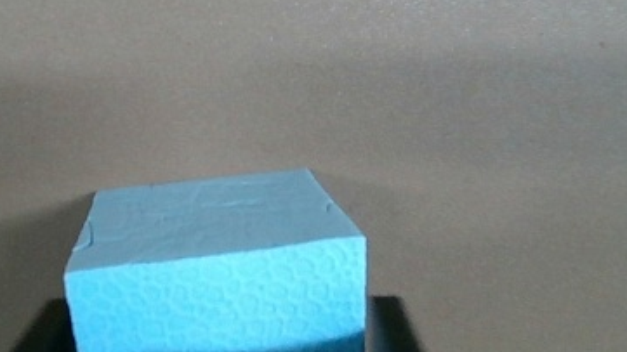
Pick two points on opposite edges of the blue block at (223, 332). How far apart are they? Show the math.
Real size ~ 5.6 cm
Endpoints: (74, 335), (363, 330)
Apparent size = sqrt((363 - 74)**2 + (335 - 330)**2) = 289 px
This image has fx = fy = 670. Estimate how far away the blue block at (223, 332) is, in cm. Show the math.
Distance from the camera = focal length * real size / apparent size = 670 * 5.6 / 289 = 13.0 cm
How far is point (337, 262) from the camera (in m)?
0.132
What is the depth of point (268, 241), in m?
0.134
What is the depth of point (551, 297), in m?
0.205
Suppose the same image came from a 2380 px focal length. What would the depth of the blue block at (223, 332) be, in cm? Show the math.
Distance from the camera = focal length * real size / apparent size = 2380 * 5.6 / 289 = 46.1 cm
